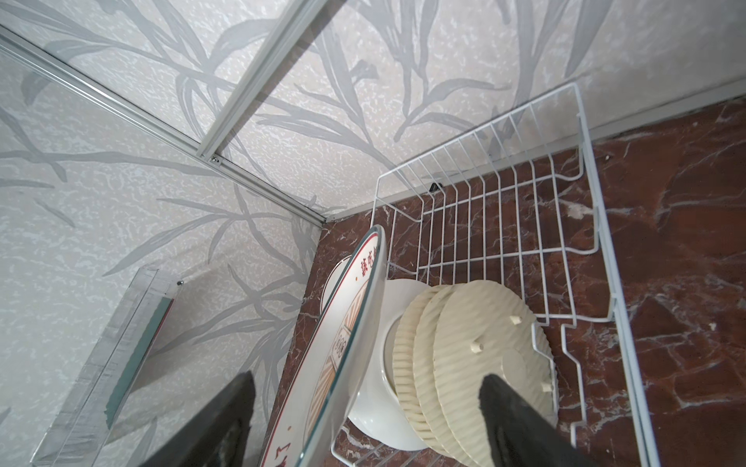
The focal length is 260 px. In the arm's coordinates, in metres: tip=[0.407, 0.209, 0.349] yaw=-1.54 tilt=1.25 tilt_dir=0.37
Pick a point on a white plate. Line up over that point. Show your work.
White plate: at (377, 414)
Going straight down, the gripper lands at: (583, 427)
Error right in the image ≈ -0.174 m
Error up in the image ≈ 0.012 m
Image right, in the arm's axes = (cos(yaw), sin(yaw)) = (cos(-1.54), sin(-1.54)) = (0.031, -1.000)
Image up, in the arm's axes = (-sin(yaw), cos(yaw)) = (1.000, 0.031)
Move = error right × image right + error up × image up = -0.174 × (0.031, -1.000) + 0.012 × (1.000, 0.031) = (0.007, 0.174) m
Target = tip + move = (0.407, 0.209) + (0.007, 0.174) = (0.414, 0.383) m
Length of the move = √(0.007² + 0.174²) = 0.174 m
Already lined up (within 0.02 m)? 0.174 ≥ 0.02, so no
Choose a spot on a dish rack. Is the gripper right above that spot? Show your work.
Dish rack: at (495, 211)
Going straight down, the gripper lands at: (583, 427)
Error right in the image ≈ -0.005 m
Error up in the image ≈ 0.289 m
Image right, in the arm's axes = (cos(yaw), sin(yaw)) = (cos(-1.54), sin(-1.54)) = (0.031, -1.000)
Image up, in the arm's axes = (-sin(yaw), cos(yaw)) = (1.000, 0.031)
Move = error right × image right + error up × image up = -0.005 × (0.031, -1.000) + 0.289 × (1.000, 0.031) = (0.289, 0.014) m
Target = tip + move = (0.407, 0.209) + (0.289, 0.014) = (0.696, 0.223) m
Length of the move = √(0.289² + 0.014²) = 0.289 m
Lined up (within 0.02 m)? 0.289 ≥ 0.02, so no
